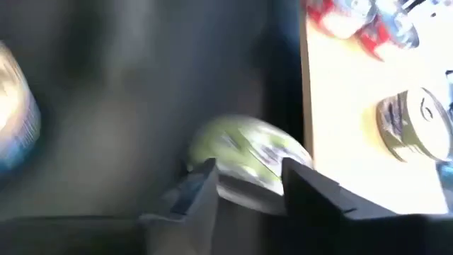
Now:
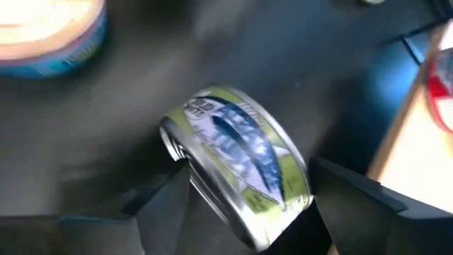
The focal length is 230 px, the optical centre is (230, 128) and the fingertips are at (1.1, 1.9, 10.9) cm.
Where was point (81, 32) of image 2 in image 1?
[23, 122]
